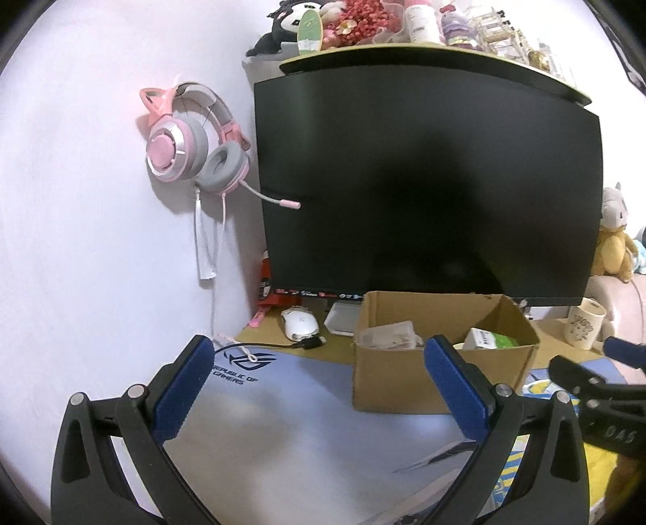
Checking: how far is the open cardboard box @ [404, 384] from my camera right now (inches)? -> approx. 9.5 inches
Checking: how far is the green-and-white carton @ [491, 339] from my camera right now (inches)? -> approx. 9.6 inches
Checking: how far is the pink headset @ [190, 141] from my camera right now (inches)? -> approx. 10.3 inches
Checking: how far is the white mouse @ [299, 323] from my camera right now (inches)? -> approx. 18.0 inches
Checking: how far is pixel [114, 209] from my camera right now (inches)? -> approx. 9.6 inches
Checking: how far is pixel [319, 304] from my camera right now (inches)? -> approx. 23.3 inches
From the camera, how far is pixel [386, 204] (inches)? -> approx. 13.2 inches
